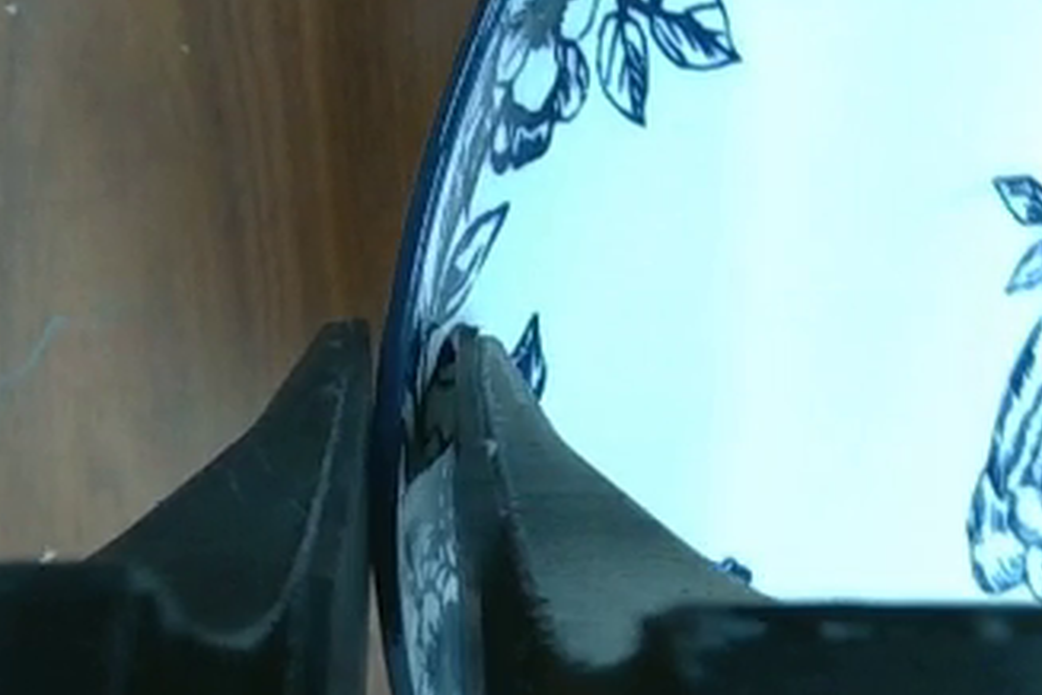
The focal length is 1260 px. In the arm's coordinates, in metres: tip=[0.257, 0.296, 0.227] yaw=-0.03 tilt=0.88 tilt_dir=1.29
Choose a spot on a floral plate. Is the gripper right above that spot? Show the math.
Floral plate: pixel (887, 253)
Where the gripper would land: (415, 358)
Error right in the image ≈ 0.090 m
Error up in the image ≈ 0.009 m
Image right, in the arm's axes = (cos(yaw), sin(yaw)) = (cos(-0.03), sin(-0.03)) = (1.000, -0.030)
Image up, in the arm's axes = (-sin(yaw), cos(yaw)) = (0.030, 1.000)
Move = error right · image right + error up · image up = 0.090 · (1.000, -0.030) + 0.009 · (0.030, 1.000) = (0.090, 0.006) m
Goal = tip + move = (0.257, 0.296) + (0.090, 0.006) = (0.347, 0.302) m
Length of the move = √(0.090² + 0.006²) = 0.090 m
Lined up (within 0.02 m)? 0.090 ≥ 0.02, so no
